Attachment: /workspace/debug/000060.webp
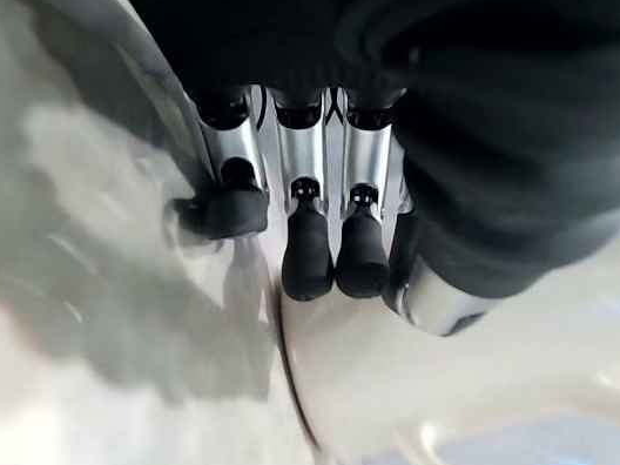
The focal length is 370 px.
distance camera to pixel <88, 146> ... 8 cm
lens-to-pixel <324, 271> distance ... 12 cm
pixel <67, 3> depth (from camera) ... 10 cm
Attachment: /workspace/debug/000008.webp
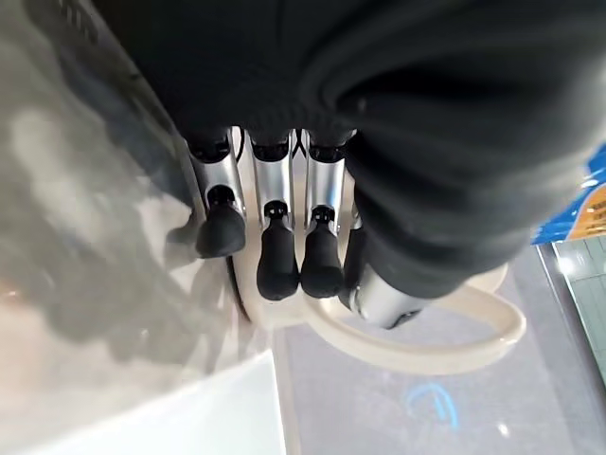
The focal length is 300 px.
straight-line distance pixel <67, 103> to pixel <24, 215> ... 3 cm
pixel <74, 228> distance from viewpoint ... 8 cm
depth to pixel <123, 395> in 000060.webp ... 7 cm
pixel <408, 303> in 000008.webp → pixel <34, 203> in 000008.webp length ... 10 cm
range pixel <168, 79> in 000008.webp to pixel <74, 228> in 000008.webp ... 5 cm
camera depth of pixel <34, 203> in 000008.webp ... 7 cm
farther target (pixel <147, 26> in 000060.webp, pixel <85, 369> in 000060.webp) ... Pixel <147, 26> in 000060.webp
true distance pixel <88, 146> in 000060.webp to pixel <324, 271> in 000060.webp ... 7 cm
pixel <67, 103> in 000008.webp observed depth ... 8 cm
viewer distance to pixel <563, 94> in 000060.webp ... 5 cm
